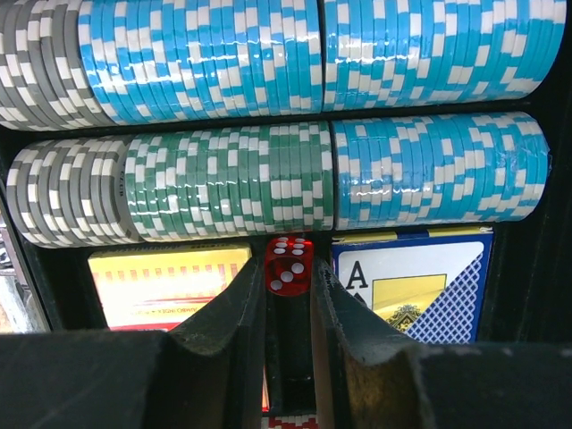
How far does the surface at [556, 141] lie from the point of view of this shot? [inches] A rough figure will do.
Roughly 5 inches.
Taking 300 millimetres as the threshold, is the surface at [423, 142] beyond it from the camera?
nope
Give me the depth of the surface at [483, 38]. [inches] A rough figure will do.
The camera is 4 inches from the surface at [483, 38].
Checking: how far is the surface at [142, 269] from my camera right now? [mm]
Maybe 157 millimetres.
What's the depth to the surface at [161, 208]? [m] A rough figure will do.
0.13 metres, roughly.
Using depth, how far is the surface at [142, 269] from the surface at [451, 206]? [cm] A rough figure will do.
roughly 12 centimetres
